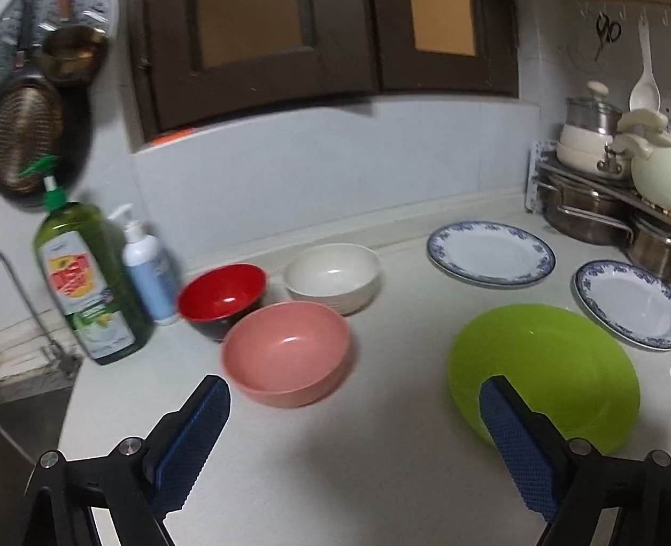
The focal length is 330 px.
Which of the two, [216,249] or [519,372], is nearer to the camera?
[519,372]

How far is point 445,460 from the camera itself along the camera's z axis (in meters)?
0.23

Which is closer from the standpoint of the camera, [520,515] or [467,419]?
[520,515]

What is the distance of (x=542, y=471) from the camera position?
2.24 inches

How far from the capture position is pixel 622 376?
0.23 meters

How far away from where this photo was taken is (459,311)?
1.269ft

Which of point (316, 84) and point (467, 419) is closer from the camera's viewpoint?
point (467, 419)

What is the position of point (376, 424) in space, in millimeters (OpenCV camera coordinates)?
(35, 135, 270)

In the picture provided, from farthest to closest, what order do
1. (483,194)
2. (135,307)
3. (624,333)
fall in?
(483,194)
(135,307)
(624,333)

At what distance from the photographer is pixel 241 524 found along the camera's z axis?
0.20 m

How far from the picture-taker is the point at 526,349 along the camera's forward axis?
31.0 cm

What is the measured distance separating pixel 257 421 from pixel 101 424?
20.5cm

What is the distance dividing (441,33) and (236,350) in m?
0.64

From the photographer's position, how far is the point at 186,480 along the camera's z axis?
7.1 cm

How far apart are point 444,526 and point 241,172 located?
47.3cm

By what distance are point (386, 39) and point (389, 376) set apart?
526mm

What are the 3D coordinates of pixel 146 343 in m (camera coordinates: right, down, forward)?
(-0.271, 0.097, 0.406)

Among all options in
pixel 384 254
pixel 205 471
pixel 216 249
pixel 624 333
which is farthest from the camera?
pixel 384 254

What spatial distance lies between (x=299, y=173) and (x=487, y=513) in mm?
469

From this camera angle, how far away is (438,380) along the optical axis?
303 millimetres

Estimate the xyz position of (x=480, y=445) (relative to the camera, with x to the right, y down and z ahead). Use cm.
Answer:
(12.2, 14.6, 23.2)

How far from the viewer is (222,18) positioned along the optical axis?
0.37 metres

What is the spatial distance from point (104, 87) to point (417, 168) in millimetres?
507
